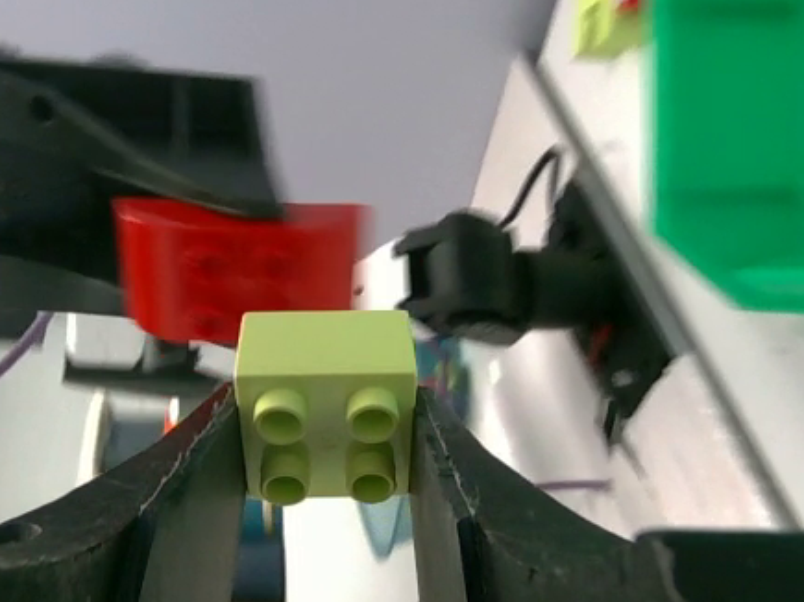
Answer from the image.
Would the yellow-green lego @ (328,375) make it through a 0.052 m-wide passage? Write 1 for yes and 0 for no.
1
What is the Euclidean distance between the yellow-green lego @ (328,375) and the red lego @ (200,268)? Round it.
Looks like 0.07 m.
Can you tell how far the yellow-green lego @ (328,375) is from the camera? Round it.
The yellow-green lego @ (328,375) sits about 0.12 m away.
